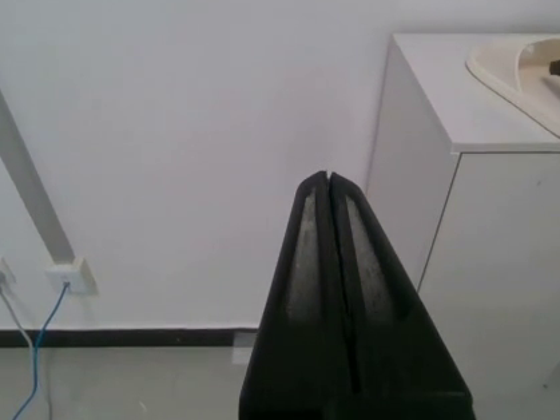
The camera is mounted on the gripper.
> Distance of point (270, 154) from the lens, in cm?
Roughly 61.1 centimetres.
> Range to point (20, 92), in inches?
Roughly 21.6 inches.
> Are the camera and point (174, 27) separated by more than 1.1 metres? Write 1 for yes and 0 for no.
0
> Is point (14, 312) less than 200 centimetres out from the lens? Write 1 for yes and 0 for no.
1
